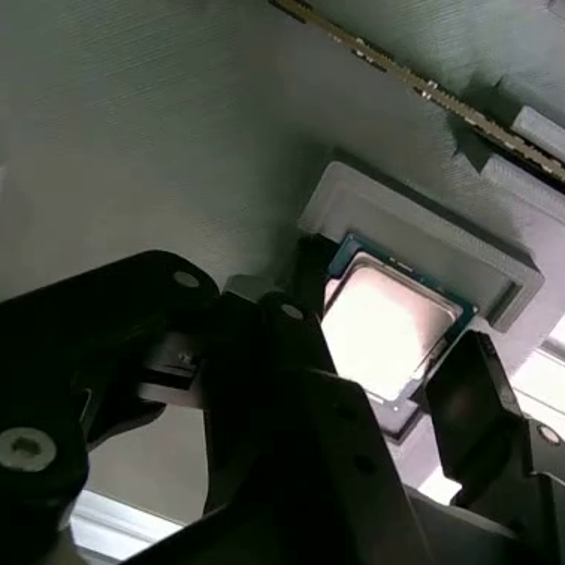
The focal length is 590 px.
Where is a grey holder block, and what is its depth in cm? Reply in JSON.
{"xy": [489, 272], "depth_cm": 13.9}
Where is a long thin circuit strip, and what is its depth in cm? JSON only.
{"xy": [516, 145], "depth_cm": 10.9}
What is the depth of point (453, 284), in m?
0.143
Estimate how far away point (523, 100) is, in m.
0.130
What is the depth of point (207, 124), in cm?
13.4
